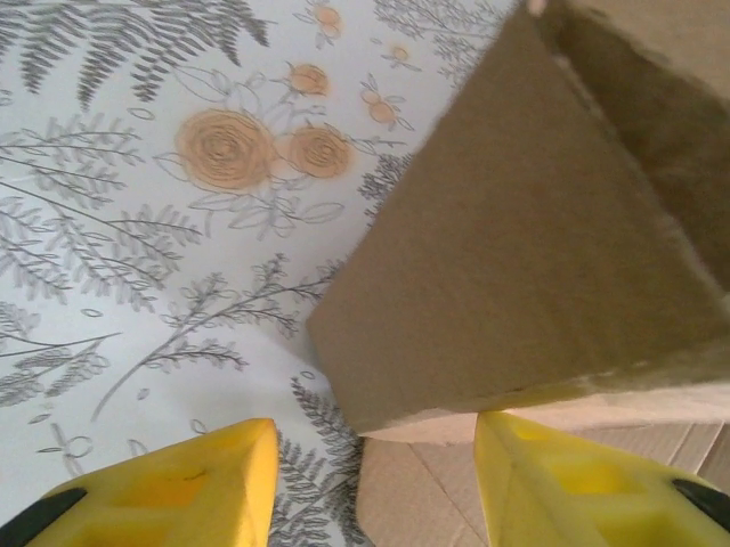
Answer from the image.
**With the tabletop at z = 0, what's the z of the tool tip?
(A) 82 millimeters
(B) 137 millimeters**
A

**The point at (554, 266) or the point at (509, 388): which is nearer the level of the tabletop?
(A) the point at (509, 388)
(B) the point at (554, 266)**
A

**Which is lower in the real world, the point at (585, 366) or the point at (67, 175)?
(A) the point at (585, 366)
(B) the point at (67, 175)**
B

